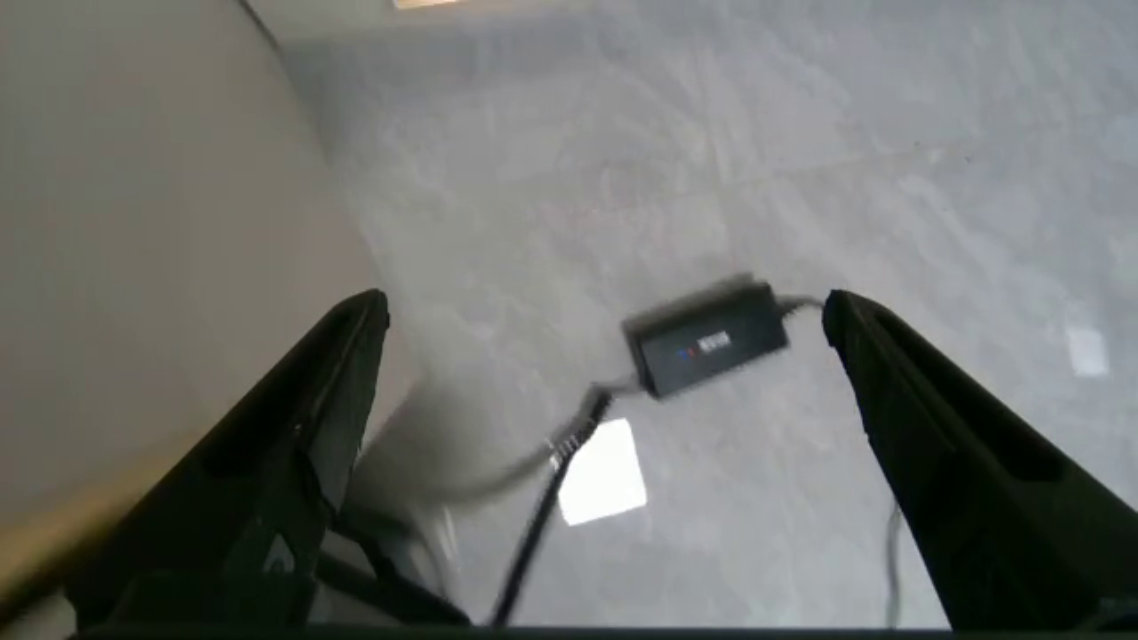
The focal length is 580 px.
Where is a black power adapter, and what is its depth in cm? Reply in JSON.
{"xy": [717, 329], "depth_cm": 78.3}
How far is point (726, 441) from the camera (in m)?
0.837
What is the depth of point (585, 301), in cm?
80.7
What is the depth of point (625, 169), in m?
0.810
